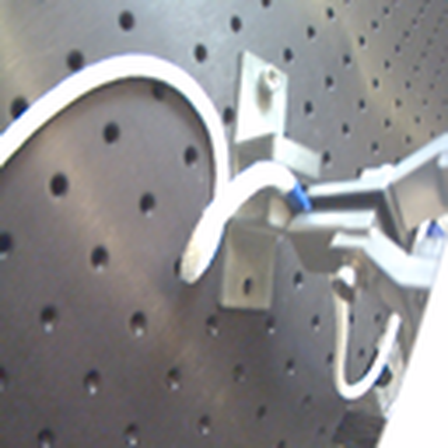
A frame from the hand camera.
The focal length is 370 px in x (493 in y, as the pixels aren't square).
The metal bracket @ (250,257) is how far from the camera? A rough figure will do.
It's 17 cm away.

